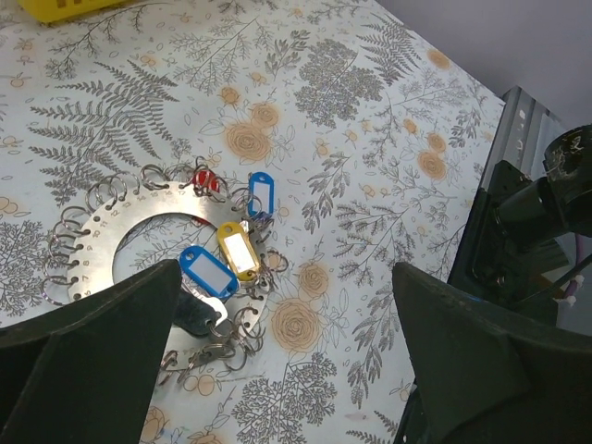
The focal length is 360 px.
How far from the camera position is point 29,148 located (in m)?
0.265

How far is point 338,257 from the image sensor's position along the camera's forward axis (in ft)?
1.045

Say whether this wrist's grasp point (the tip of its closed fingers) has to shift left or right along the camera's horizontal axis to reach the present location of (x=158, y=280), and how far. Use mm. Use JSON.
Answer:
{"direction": "left", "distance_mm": 44}

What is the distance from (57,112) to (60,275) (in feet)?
0.445

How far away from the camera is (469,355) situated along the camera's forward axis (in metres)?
0.087

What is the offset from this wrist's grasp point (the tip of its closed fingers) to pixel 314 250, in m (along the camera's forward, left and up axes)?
(0.164, -0.023, -0.003)

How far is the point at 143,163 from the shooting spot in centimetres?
29.2

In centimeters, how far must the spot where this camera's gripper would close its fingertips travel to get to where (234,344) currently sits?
13.0

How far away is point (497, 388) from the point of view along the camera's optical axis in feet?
0.249

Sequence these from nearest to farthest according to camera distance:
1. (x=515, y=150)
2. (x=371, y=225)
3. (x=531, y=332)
(x=531, y=332), (x=371, y=225), (x=515, y=150)

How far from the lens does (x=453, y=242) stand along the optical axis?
378 mm

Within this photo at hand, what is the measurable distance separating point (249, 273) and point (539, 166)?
0.464m

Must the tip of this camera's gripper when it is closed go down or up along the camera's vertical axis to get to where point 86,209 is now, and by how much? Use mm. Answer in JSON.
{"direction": "up", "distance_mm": 29}

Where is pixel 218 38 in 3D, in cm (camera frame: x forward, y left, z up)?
(38.6, 7.5, 20.0)

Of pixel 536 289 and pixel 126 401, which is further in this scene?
pixel 536 289

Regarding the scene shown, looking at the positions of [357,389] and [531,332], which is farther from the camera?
[357,389]

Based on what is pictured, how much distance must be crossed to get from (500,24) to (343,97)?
30.1 cm

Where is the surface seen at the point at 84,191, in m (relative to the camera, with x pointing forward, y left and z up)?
(0.266, 0.151, 0.025)

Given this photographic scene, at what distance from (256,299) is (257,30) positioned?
0.313 metres

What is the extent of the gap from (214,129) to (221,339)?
186 mm

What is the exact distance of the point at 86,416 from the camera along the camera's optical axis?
0.083 m

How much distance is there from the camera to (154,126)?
1.019ft

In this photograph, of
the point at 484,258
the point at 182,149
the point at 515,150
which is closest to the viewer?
the point at 182,149

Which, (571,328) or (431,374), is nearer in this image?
(431,374)

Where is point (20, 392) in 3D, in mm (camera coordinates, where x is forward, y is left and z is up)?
(62, 47, -29)

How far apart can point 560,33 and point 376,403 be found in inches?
21.84

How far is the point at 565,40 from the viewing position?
501 millimetres
